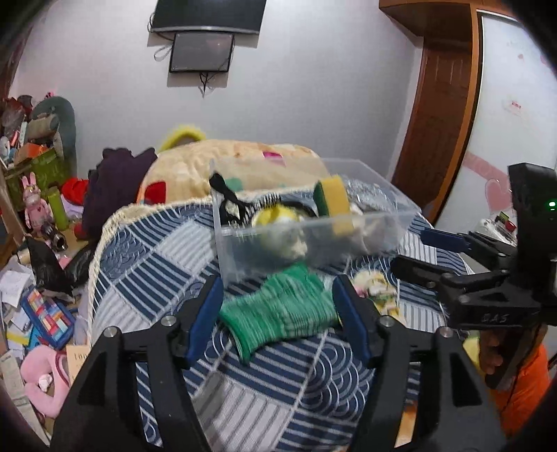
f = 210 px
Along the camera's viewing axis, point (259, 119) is 145.6 cm out.
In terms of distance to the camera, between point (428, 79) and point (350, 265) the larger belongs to point (428, 79).
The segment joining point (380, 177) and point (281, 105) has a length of 141.2 cm.
